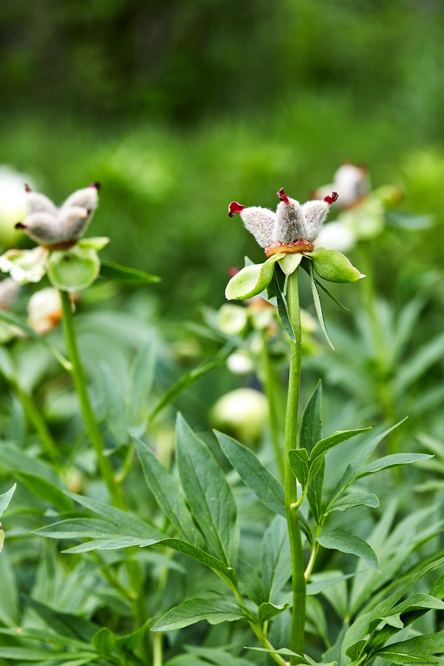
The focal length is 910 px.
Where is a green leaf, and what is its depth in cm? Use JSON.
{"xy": [207, 493], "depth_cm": 39.6}
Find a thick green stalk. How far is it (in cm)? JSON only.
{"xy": [290, 477], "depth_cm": 36.1}
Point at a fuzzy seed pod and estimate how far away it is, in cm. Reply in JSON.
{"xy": [60, 218], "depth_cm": 43.4}
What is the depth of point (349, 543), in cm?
35.5
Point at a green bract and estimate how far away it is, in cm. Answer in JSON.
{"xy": [74, 267], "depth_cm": 44.2}
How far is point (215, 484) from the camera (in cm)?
39.8
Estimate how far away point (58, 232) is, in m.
0.434
